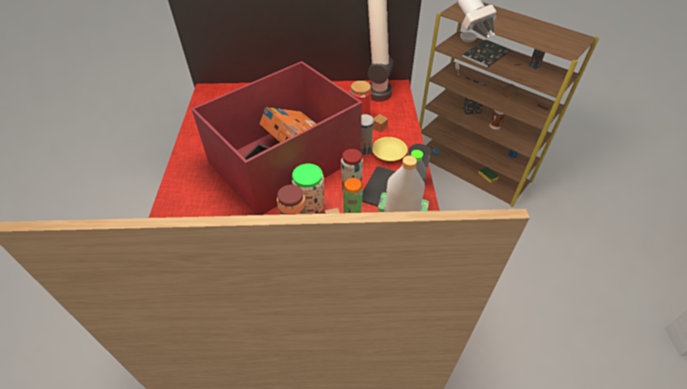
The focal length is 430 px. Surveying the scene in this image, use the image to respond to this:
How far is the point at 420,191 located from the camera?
1.000 meters

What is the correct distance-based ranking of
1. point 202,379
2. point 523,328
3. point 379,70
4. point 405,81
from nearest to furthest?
point 202,379 → point 379,70 → point 405,81 → point 523,328

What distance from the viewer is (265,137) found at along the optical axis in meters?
1.495

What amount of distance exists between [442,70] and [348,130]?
4.278ft

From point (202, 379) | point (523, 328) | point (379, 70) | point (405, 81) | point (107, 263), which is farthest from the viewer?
point (523, 328)

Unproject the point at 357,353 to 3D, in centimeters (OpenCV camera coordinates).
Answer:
(3.6, 40.7, 109.7)

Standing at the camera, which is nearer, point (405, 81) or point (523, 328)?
point (405, 81)

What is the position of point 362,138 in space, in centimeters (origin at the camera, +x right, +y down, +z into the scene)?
(6.1, -18.1, 137.7)

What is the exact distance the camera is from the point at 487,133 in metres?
2.294

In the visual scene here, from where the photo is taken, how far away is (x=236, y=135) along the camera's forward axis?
1.411m

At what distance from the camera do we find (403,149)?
1.430 metres

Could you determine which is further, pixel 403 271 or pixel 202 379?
pixel 202 379

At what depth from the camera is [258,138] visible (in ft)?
4.869

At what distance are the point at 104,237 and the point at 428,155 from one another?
868 millimetres

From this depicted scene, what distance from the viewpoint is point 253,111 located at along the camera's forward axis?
139.9 cm

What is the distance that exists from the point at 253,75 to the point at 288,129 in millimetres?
502

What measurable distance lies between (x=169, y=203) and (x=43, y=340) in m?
1.195

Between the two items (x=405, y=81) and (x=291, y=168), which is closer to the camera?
(x=291, y=168)

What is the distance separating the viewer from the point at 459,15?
2038mm

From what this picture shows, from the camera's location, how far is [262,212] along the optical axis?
4.115ft

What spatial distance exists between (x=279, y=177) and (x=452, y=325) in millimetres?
601

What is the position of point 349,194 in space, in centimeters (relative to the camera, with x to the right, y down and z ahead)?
(1.6, 0.1, 115.6)

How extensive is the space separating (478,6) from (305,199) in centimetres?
83.3
